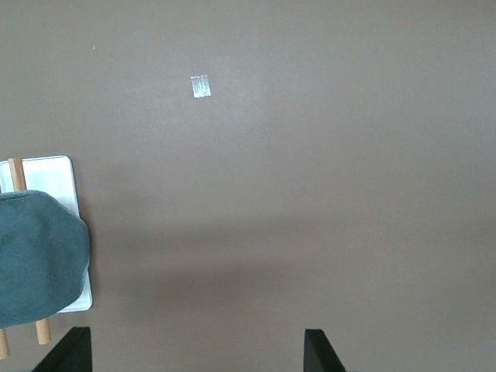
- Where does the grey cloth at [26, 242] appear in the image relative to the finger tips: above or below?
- In the image, the grey cloth at [26, 242] is above the finger tips.
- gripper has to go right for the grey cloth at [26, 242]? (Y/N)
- N
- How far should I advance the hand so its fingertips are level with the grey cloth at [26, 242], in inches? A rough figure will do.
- Around 11 inches to go.
